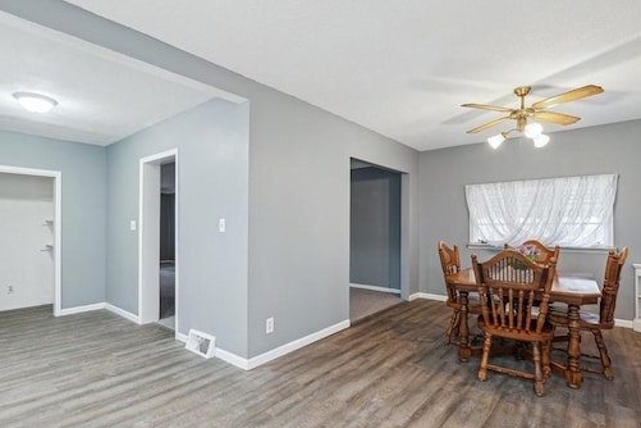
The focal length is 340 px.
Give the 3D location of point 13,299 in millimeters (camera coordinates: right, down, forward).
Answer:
(-4537, 1254, 4509)

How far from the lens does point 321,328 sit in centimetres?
374

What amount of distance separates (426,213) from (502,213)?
1.12 m

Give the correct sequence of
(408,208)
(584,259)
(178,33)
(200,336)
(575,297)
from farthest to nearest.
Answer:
1. (408,208)
2. (584,259)
3. (200,336)
4. (575,297)
5. (178,33)

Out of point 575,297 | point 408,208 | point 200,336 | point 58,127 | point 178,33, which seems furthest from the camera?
point 408,208

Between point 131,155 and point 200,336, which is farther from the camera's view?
point 131,155

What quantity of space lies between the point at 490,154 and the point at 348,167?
99.6 inches

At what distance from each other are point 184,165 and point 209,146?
1.52ft

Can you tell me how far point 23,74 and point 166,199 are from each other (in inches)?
345

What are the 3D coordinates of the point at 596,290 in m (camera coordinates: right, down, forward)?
(2.18, 0.62, 2.91)

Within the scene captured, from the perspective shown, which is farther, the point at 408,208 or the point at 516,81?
the point at 408,208

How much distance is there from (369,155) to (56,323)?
4.62 meters

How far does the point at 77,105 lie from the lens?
334 centimetres

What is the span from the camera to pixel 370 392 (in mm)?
2534

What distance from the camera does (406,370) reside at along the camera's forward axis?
2.95 meters

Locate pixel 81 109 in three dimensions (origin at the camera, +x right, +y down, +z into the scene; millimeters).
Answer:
(-2570, -1112, 3451)

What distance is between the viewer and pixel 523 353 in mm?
3237

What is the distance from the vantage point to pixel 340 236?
4109mm

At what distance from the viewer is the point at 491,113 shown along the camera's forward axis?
417 centimetres

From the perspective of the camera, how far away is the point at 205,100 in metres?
3.35

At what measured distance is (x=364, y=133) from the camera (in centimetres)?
457

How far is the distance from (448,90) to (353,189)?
12.6 ft

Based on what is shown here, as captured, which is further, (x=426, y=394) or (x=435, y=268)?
(x=435, y=268)
